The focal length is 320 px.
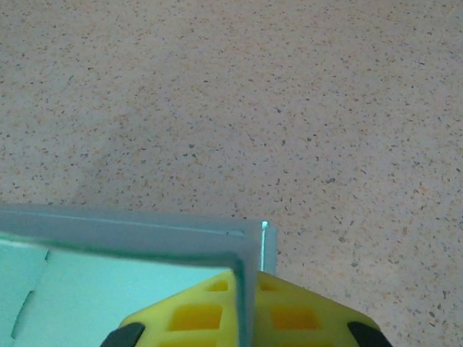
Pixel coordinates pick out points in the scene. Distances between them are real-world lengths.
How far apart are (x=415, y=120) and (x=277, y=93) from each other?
0.382 ft

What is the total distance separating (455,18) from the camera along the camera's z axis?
321 mm

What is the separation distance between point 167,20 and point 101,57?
7.9 centimetres

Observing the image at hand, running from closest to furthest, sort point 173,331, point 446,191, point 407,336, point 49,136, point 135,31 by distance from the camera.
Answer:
point 173,331, point 407,336, point 446,191, point 49,136, point 135,31

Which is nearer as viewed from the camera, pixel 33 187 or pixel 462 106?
pixel 33 187

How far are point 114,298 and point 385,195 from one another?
0.19m

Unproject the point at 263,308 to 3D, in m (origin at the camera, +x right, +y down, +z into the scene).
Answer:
(0.007, 0.029, 0.070)

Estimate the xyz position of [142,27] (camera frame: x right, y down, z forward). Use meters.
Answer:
(-0.091, -0.149, 0.328)

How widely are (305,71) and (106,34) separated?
0.20 metres

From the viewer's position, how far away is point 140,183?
0.787 feet

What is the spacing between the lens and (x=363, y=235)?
0.21 m

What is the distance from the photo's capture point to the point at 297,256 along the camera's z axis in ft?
0.69

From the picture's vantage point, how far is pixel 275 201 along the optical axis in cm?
22.9

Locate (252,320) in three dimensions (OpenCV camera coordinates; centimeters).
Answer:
(0.4, 3.0, 6.5)

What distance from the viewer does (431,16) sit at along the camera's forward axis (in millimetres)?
323

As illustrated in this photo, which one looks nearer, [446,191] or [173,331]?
[173,331]

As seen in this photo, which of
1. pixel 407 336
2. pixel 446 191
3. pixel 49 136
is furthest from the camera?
pixel 49 136

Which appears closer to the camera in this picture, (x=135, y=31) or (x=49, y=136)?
(x=49, y=136)

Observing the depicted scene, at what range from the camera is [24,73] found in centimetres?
30.1

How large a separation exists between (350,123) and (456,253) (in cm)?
11.9

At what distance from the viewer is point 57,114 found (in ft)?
0.90

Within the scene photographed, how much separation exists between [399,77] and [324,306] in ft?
0.90

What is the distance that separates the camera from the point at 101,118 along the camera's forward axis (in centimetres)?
27.1
